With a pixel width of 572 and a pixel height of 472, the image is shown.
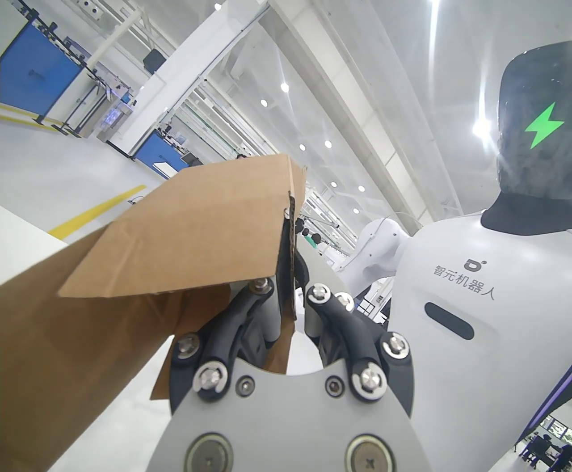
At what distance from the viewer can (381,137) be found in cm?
518.4

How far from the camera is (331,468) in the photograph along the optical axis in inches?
1.79

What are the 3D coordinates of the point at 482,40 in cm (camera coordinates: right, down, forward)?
(267.3, -274.4, 259.2)

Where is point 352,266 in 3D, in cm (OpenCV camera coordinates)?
(15.0, 7.4, 52.3)

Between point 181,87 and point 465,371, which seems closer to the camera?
point 465,371

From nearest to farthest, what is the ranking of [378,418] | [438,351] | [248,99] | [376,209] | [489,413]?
[378,418]
[489,413]
[438,351]
[248,99]
[376,209]

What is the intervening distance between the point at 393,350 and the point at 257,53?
257.63 inches

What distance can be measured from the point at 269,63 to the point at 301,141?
2.053 m

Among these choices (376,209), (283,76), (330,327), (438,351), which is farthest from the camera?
(376,209)

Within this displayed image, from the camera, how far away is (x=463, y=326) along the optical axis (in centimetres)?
26.0

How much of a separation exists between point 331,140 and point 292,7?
293.6cm

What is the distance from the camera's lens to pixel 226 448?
4.9 centimetres

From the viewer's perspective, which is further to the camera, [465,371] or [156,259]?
[465,371]

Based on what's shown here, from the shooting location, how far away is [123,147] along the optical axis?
167.79 inches

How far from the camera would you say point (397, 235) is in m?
0.472

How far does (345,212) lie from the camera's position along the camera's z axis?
22.996 ft

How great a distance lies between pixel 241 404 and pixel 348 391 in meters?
0.031

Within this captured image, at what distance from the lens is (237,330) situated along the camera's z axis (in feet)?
0.263

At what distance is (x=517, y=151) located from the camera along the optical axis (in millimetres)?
282

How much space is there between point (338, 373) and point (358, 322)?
0.022 meters

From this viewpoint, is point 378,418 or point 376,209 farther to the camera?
point 376,209

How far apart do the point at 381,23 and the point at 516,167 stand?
4.726 metres

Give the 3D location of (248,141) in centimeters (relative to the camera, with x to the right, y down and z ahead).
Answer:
(-127.0, -275.8, 617.1)
